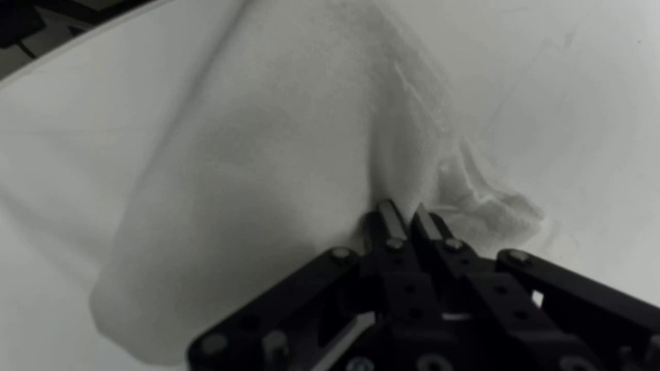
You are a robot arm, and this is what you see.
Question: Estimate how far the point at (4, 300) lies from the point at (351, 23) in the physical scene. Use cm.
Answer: 18.7 centimetres

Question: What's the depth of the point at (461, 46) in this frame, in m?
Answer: 0.162 metres

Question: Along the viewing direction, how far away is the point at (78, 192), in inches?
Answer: 6.3 inches

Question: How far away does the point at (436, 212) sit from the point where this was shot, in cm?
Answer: 16.9 centimetres

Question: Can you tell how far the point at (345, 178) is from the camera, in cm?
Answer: 16.2 centimetres

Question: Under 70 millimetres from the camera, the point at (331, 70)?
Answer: Nope

